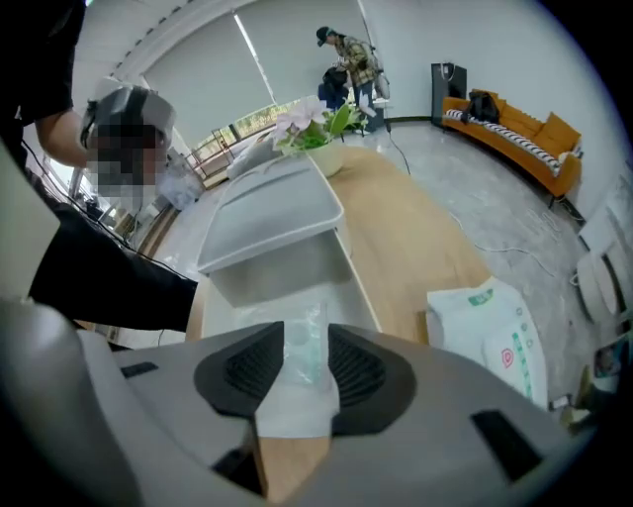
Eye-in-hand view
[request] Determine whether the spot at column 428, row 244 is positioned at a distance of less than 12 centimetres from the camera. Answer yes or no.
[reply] no
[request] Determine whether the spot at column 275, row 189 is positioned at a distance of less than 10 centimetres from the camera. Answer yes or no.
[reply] no
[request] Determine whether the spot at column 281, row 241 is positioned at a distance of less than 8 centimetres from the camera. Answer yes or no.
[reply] no
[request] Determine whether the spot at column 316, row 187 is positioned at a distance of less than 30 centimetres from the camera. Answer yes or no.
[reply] yes
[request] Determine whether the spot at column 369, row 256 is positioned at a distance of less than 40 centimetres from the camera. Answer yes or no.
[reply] yes
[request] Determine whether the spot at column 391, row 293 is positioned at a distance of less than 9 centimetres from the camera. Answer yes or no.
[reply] no
